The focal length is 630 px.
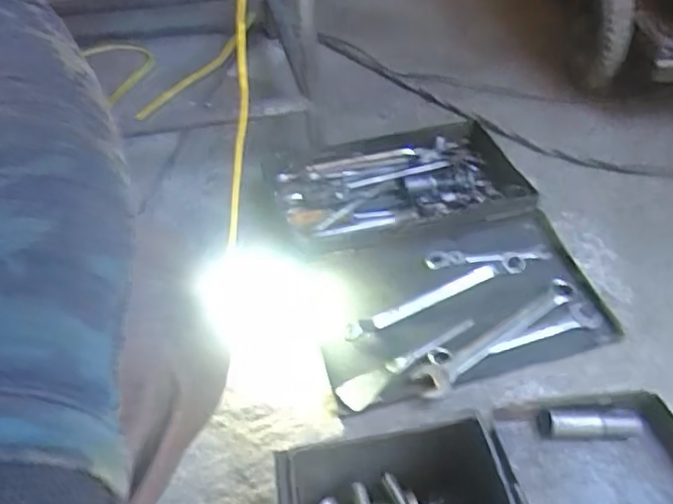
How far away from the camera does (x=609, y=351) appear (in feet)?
2.254

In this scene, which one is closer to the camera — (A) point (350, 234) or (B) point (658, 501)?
(B) point (658, 501)

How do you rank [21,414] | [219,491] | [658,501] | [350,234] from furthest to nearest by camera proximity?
[350,234] → [219,491] → [658,501] → [21,414]

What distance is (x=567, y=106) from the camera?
1.023 m

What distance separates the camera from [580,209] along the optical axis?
2.809 ft

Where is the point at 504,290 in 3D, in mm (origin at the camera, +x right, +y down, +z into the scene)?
(198, 45, 743)

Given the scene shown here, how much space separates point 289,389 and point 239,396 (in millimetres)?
53

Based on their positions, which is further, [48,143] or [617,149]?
[617,149]

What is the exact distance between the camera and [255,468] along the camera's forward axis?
0.608m

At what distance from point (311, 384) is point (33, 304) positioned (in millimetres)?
521

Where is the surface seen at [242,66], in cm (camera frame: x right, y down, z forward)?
(-10.9, -21.5, 73.2)

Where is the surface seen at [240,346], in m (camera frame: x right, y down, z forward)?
(-0.109, 0.108, 0.717)

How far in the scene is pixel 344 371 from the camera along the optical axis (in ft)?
2.221

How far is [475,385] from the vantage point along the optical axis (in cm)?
65.9

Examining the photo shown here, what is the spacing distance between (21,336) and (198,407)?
14.7 cm

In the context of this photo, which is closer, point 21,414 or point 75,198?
point 21,414

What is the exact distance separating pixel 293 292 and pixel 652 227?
47.9cm

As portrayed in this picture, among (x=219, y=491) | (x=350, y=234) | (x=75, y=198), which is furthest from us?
(x=350, y=234)

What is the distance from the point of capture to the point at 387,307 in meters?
0.733

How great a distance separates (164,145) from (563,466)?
69.7 cm

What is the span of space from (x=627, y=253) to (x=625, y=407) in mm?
343

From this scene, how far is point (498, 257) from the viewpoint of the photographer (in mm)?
767

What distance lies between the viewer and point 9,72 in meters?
0.221
